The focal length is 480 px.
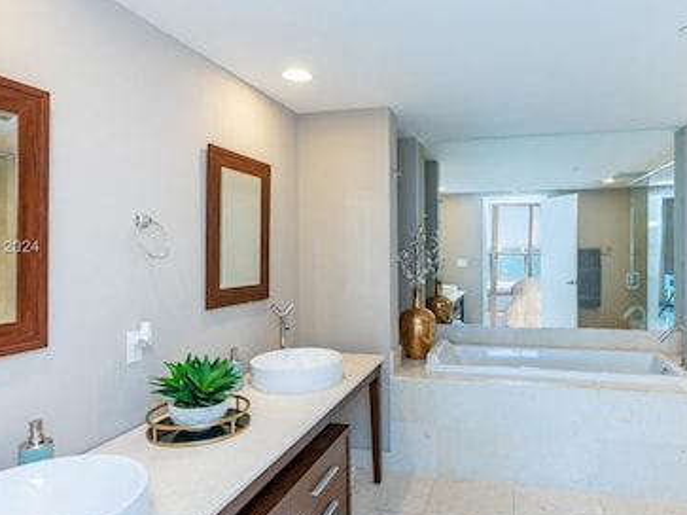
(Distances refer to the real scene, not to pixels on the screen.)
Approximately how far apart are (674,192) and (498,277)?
1404 millimetres

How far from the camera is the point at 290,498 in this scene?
168 centimetres

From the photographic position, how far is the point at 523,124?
3.15m

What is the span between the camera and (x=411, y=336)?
334cm

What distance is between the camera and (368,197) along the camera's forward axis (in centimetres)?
295

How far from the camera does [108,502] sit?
4.24 ft

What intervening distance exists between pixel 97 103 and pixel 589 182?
3345 mm

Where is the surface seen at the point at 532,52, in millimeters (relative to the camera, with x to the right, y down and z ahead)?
(839, -898, 2001)

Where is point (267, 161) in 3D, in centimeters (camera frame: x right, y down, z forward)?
(-40, -54, 277)

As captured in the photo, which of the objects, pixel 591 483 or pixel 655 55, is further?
pixel 591 483

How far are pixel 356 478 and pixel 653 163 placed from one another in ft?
10.1

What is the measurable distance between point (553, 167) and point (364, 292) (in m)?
1.93

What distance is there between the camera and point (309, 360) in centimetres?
254

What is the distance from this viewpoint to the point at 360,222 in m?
2.98

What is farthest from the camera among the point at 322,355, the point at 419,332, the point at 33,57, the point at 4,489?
the point at 419,332

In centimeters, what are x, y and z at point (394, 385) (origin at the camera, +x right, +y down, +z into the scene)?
(34, 79, 298)

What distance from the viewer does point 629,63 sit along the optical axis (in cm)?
207

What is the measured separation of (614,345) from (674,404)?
0.96 m

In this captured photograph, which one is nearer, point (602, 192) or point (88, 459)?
point (88, 459)

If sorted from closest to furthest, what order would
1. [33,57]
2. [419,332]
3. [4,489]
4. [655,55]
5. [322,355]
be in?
[4,489], [33,57], [655,55], [322,355], [419,332]

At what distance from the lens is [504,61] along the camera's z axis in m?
2.12

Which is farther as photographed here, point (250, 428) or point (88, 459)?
point (250, 428)

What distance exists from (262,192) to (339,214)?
1.82 feet
